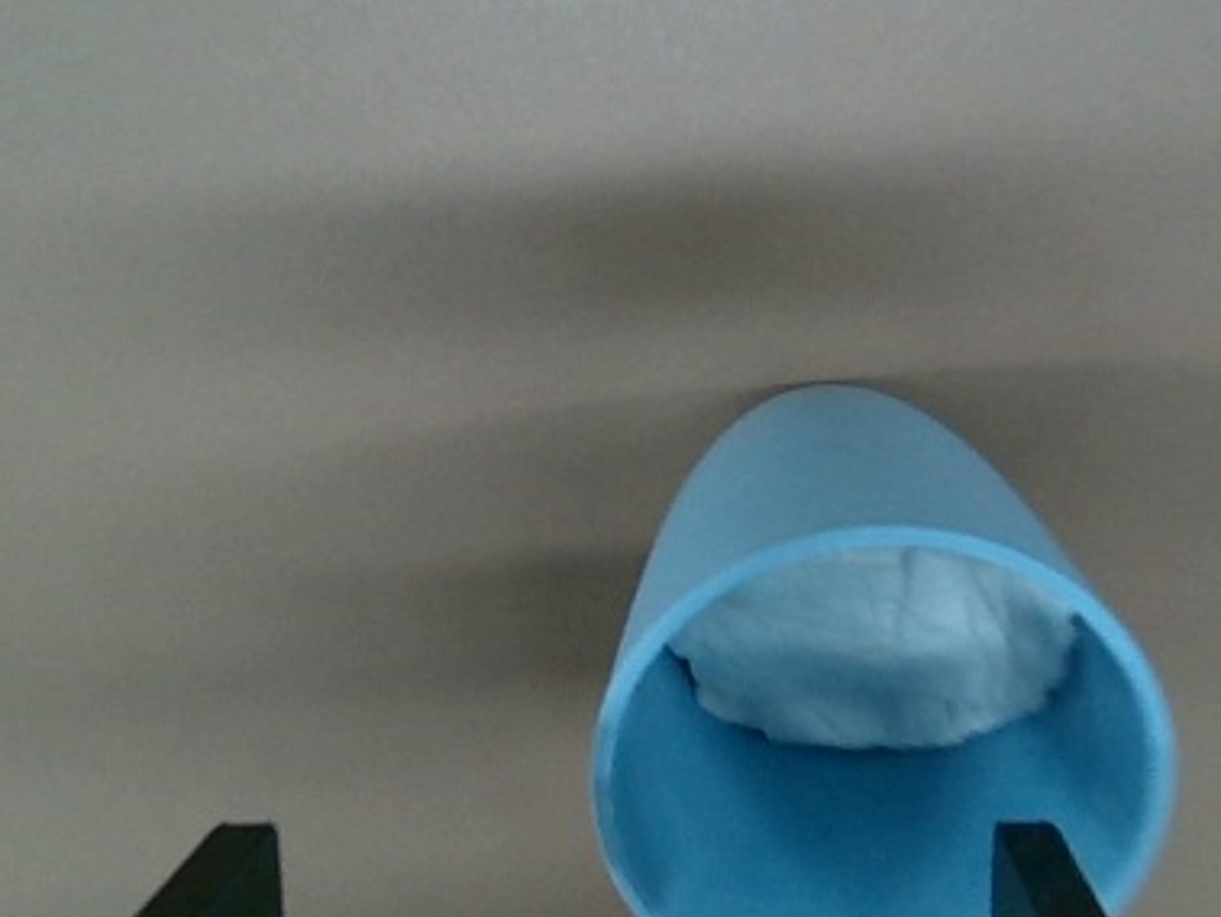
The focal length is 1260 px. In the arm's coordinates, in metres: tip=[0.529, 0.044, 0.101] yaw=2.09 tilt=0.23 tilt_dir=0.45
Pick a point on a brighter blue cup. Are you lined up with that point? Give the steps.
Brighter blue cup: pixel (812, 876)
Where the gripper would land: (677, 503)
Offset right in the picture ≈ 0.026 m
Offset up in the picture ≈ -0.040 m
Picture right, in the arm's axes = (cos(yaw), sin(yaw)) = (cos(2.09), sin(2.09)) = (-0.496, 0.868)
Picture up, in the arm's axes = (-sin(yaw), cos(yaw)) = (-0.868, -0.496)
Move = offset right * picture right + offset up * picture up = 0.026 * (-0.496, 0.868) + (-0.040) * (-0.868, -0.496) = (0.022, 0.042) m
New position = tip + move = (0.529, 0.044) + (0.022, 0.042) = (0.551, 0.086) m
Distance to move = sqrt(0.022^2 + 0.042^2) = 0.047 m
Lined up (within 0.02 m)? 0.047 >= 0.02, so no
